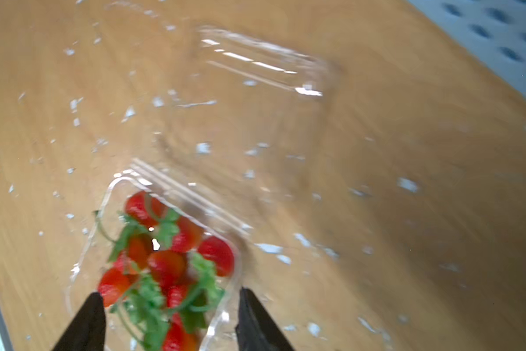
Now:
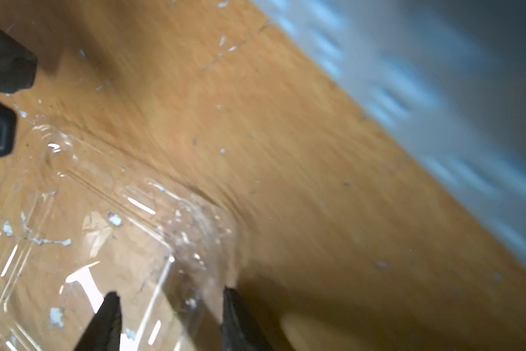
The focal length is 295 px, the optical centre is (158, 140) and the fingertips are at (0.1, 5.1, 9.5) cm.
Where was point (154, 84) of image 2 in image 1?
[279, 2]
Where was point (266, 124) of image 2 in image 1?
[354, 19]
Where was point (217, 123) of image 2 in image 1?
[322, 21]
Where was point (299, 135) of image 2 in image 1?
[373, 23]
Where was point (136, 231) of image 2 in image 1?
[266, 86]
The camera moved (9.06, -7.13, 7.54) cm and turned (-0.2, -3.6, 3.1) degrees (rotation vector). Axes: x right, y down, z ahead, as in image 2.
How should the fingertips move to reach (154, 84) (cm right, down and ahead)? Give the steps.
In image 1: (279, 2)
Lens distortion: small
Without the rotation = (279, 2) rotated by (0.2, 3.6, -3.1) degrees = (293, -10)
Disparity in x = 293 - 154 = 139 px
Pixels from centre = 293 - 158 = 135 px
Depth = (focal length * move right - pixels from centre * move ahead) / disparity = (295 * 9.06 - 135 * 7.54) / 139 = (2672.7 - 1017.9) / 139 = 1654.8 / 139 = 11.9 cm
Right of the camera ~ -0.2 cm
Down from the camera ~ -2.1 cm
Offset = (right, down, depth) - fingertips = (-0.2, -2.1, 11.9) - (0.1, 5.1, 9.5) = (-0.3, -7.2, 2.4) cm
Between the fingers? no
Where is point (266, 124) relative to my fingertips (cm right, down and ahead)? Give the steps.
In image 1: (354, 19)
Lens distortion: small, but non-square pixels can throw off triangulation
Depth ~ 9.6 cm
Right of the camera = (x - centre x) * depth / focal length = (266 - 158) * 9.6 / 295 = 3.5 cm
Down from the camera = (y - centre y) * depth / focal length = (124 - 140) * 9.6 / 295 = -0.5 cm
Offset = (right, down, depth) - fingertips = (3.5, -0.5, 9.6) - (0.1, 5.1, 9.5) = (3.4, -5.6, 0.1) cm
Between the fingers? no
